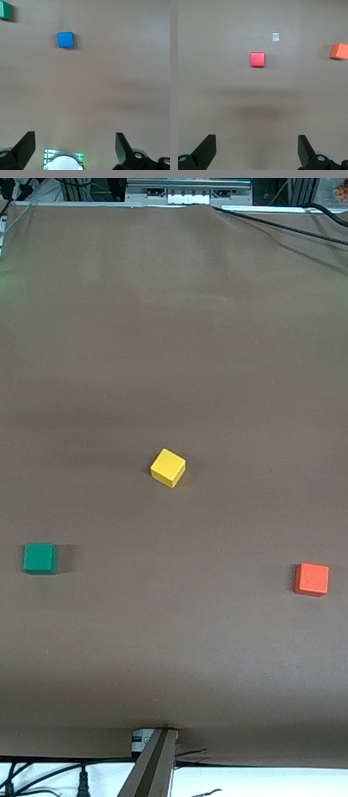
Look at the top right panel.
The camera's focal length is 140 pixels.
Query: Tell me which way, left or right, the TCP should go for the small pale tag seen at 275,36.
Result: Right, that's it.
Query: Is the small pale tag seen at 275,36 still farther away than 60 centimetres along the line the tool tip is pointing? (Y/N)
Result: N.
